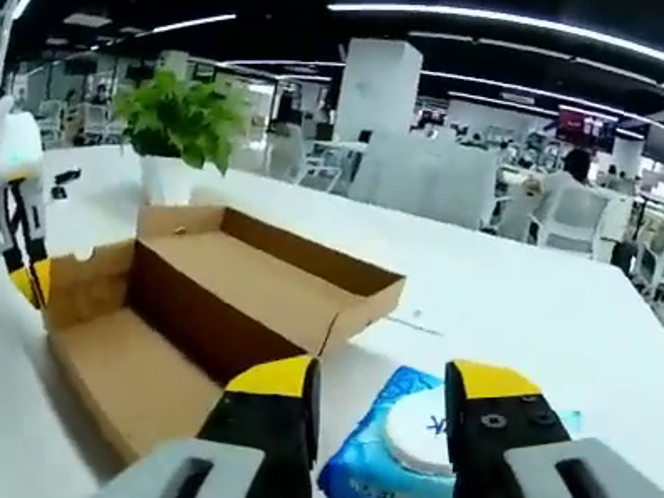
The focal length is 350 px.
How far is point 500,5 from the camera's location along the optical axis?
259.1 centimetres

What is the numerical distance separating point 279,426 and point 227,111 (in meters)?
0.820

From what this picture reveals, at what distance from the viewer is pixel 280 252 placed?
0.455 meters

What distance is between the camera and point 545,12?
2389mm

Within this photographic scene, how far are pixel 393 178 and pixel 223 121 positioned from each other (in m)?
0.597

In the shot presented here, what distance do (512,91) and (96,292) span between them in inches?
202.22

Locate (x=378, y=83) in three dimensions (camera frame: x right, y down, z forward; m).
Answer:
(0.642, -2.397, 4.690)

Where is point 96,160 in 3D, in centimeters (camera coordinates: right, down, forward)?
(-98.7, -32.4, 119.2)

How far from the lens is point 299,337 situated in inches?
11.08

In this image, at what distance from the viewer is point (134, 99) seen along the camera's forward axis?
0.685 m

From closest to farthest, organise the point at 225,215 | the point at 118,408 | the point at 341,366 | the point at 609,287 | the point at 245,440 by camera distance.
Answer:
the point at 245,440
the point at 118,408
the point at 341,366
the point at 225,215
the point at 609,287

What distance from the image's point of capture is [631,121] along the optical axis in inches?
141.19

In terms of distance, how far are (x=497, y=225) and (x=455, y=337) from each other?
2677mm

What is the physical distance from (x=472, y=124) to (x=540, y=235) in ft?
9.124

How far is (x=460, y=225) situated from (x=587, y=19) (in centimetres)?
311.2

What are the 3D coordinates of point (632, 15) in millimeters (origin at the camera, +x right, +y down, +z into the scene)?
(2637, -1983, 1722)

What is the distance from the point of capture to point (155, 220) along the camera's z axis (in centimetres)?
40.9

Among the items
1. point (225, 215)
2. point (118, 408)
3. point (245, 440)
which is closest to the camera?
point (245, 440)

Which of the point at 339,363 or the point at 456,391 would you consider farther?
the point at 339,363

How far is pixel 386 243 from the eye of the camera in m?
0.790

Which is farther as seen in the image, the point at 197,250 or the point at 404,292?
the point at 404,292

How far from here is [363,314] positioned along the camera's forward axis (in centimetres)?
32.8
